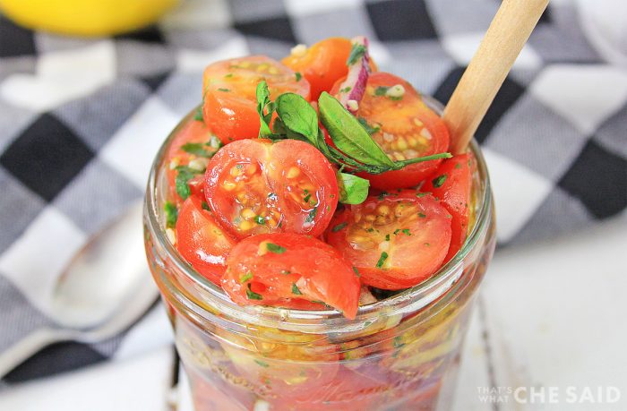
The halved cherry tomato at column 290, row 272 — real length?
approx. 2.6 centimeters
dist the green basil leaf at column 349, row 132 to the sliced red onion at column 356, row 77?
approx. 2.3 centimeters
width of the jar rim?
approx. 6.7 centimeters
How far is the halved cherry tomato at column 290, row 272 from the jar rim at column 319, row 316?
approx. 1.6 centimeters
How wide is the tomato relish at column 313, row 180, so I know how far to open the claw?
approx. 6.4 centimeters
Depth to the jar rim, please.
approx. 23.4 centimeters
